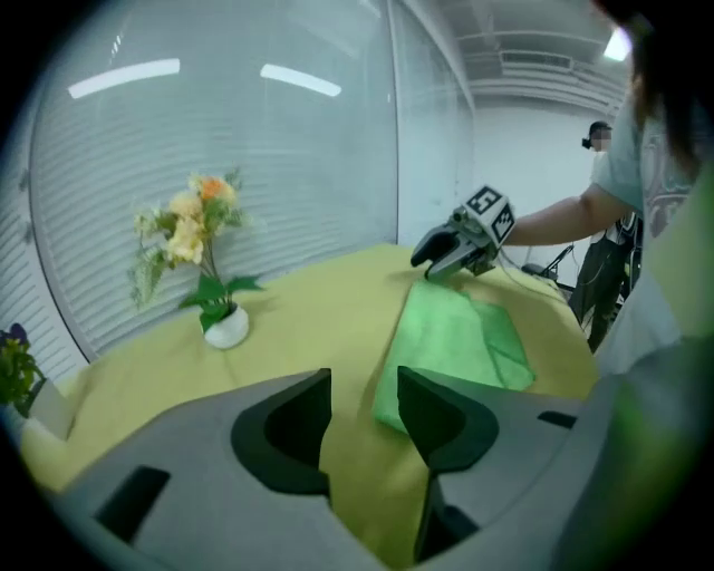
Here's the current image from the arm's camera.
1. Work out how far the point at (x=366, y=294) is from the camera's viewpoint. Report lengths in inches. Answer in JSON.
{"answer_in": 11.6}
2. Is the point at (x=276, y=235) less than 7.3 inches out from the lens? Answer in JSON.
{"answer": false}
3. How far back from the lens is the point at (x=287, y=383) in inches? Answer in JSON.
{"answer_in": 3.0}
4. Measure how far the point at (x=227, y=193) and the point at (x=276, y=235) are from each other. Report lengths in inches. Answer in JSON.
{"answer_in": 7.2}
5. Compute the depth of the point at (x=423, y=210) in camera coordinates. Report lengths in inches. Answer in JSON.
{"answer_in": 35.9}
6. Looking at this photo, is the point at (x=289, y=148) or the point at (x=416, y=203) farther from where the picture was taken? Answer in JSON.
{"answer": "point at (x=416, y=203)"}
